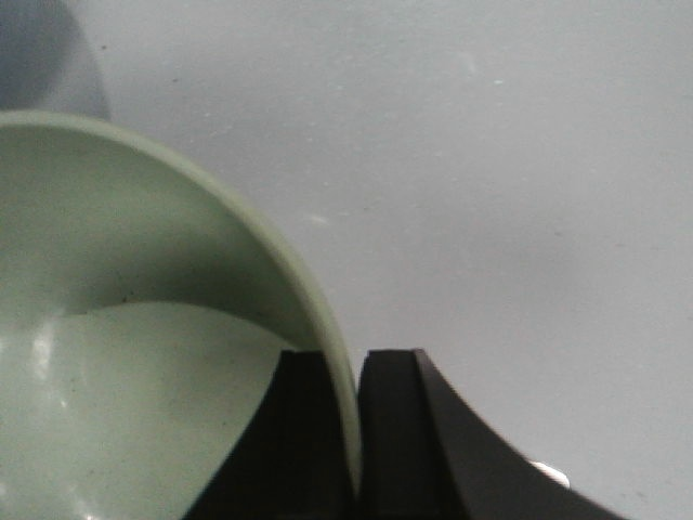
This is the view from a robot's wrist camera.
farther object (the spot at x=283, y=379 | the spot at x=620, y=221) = the spot at x=620, y=221
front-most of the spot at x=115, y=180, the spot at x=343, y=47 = the spot at x=115, y=180
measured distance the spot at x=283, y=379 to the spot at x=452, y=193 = 0.114m
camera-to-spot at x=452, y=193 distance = 0.192m
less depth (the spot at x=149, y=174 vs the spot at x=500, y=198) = the spot at x=149, y=174
